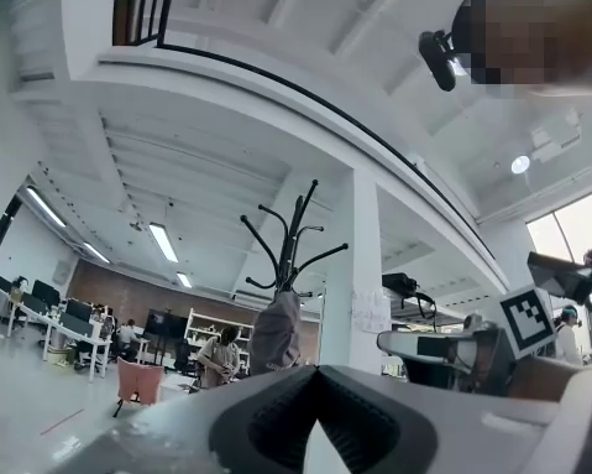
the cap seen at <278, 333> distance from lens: 0.39 m.
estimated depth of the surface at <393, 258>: 2.44 m.
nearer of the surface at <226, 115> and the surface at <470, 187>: The surface at <226, 115>.
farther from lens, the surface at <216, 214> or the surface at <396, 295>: The surface at <216, 214>.
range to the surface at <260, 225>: 2.26 m.
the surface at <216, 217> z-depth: 2.35 m.
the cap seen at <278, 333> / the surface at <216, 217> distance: 2.24 m.
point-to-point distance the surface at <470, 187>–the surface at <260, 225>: 5.14 m.
